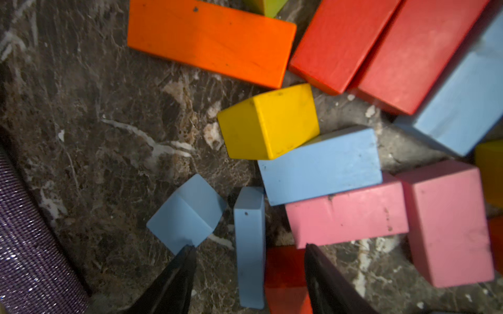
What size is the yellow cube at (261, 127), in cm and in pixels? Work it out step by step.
True size: about 5.6 cm
Edge pixels: (224, 138), (316, 112)
Size in pixels = sqrt((316 - 224)^2 + (138 - 112)^2) = 96 px
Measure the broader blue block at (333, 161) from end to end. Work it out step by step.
True size: about 5.9 cm
Edge pixels: (262, 177), (377, 152)
Size in pixels = sqrt((377 - 262)^2 + (177 - 152)^2) = 118 px
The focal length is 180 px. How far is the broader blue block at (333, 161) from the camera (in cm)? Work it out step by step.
Distance = focal length * true size / size in pixels = 180 * 5.9 / 118 = 9.0 cm
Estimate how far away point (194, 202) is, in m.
0.099
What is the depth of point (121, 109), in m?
0.121
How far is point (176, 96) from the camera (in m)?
0.113
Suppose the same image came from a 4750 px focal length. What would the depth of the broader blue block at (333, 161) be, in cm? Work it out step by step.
Distance = focal length * true size / size in pixels = 4750 * 5.9 / 118 = 237.5 cm
